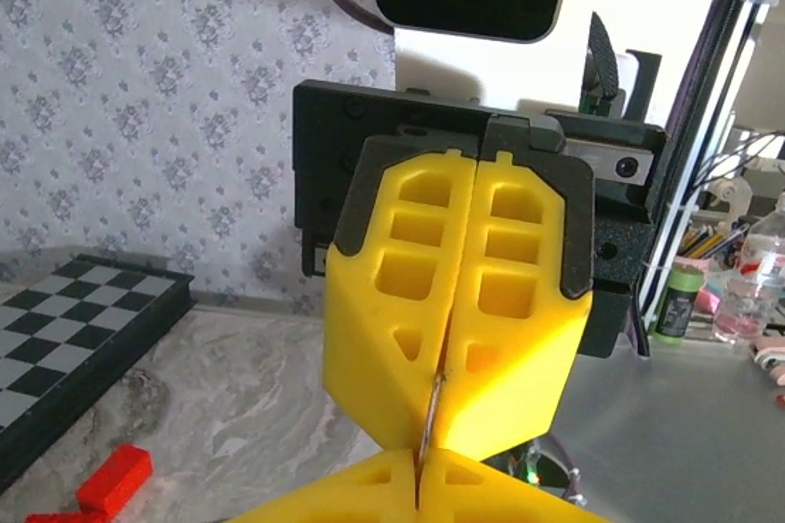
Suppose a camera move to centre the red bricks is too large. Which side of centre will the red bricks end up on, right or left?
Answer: Right
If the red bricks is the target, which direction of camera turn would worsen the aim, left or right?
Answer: Right
